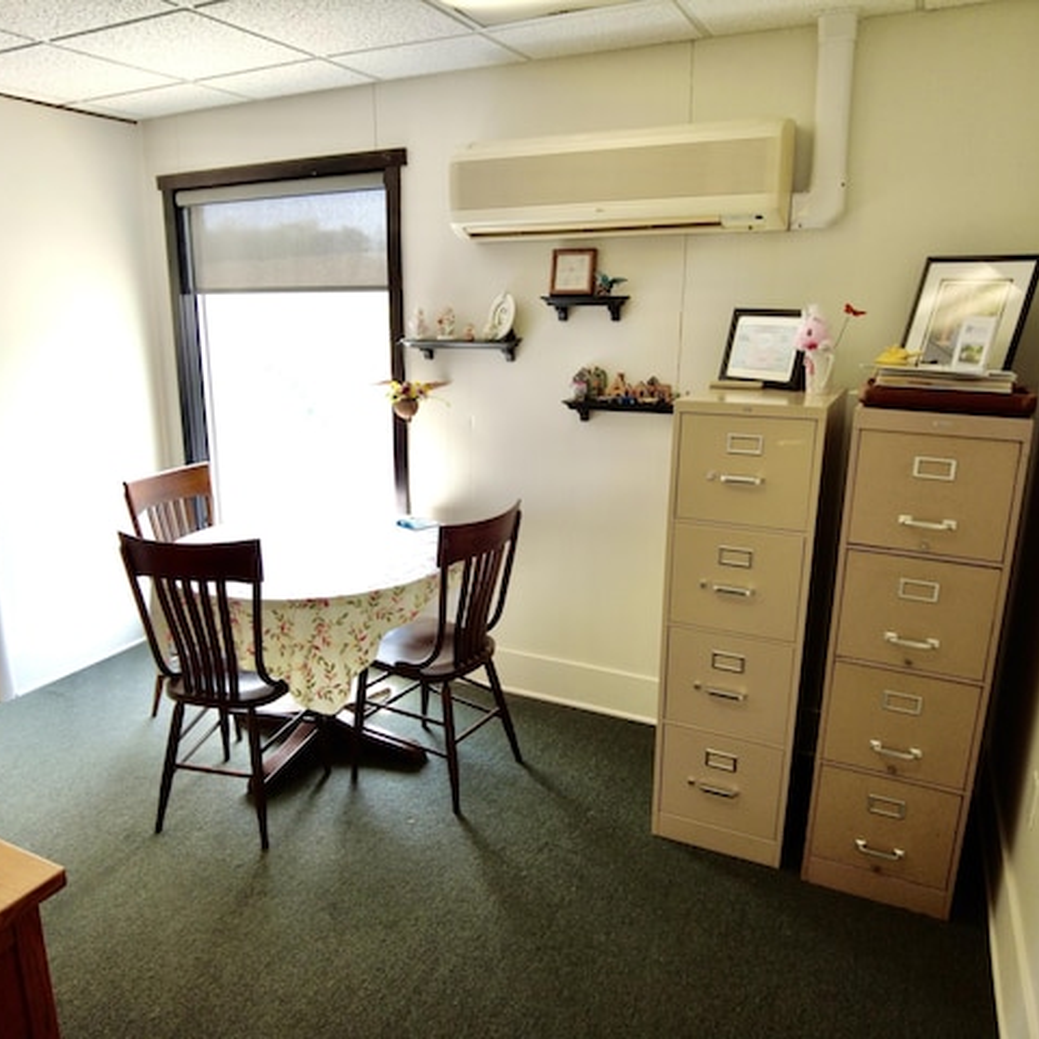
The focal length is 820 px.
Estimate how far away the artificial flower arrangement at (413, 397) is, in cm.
320.5
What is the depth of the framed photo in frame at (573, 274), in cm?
289.9
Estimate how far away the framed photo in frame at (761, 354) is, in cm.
262.3
